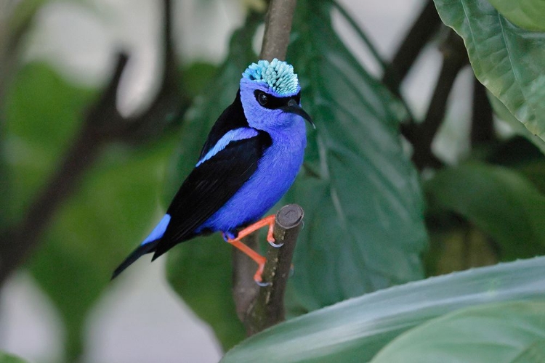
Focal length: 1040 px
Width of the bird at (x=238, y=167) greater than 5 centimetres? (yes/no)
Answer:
No
